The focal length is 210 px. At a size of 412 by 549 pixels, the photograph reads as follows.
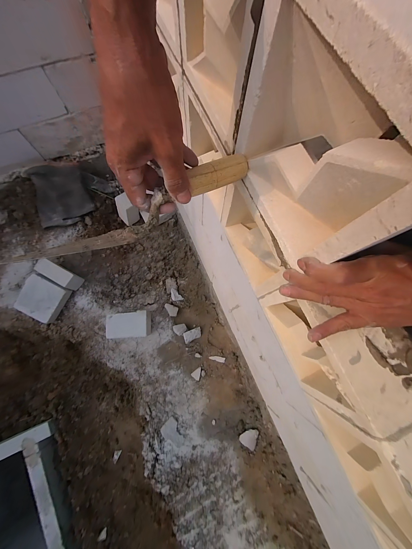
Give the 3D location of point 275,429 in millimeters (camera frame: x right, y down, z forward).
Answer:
(289, 643, 874)

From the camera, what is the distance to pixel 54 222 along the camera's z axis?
1096mm

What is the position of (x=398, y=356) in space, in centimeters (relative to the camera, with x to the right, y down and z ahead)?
(23.0, 9.8, 25.1)

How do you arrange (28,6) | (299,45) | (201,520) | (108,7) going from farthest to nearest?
(201,520) > (28,6) > (299,45) > (108,7)

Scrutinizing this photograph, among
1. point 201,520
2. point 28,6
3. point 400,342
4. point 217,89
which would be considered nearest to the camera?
point 400,342

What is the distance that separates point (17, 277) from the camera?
1.022m

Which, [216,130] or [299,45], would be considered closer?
[299,45]

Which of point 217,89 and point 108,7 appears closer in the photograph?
point 108,7

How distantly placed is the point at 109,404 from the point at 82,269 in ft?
2.243

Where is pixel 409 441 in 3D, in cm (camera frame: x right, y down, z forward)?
(22.0, 18.1, 22.8)

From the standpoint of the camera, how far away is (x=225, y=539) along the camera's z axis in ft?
2.579

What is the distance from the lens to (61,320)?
102.4cm

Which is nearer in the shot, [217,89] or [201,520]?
[217,89]

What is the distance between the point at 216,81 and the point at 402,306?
0.346 metres

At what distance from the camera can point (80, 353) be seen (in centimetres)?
106.6

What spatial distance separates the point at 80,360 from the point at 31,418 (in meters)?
0.333

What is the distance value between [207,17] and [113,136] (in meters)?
0.199

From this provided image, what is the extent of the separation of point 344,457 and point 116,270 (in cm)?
110.8

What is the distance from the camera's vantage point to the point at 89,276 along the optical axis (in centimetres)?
107.8

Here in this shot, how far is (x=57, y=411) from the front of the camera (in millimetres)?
1027

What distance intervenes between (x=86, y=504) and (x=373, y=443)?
131.4 cm

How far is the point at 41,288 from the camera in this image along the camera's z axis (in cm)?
97.5

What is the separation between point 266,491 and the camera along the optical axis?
84.2cm
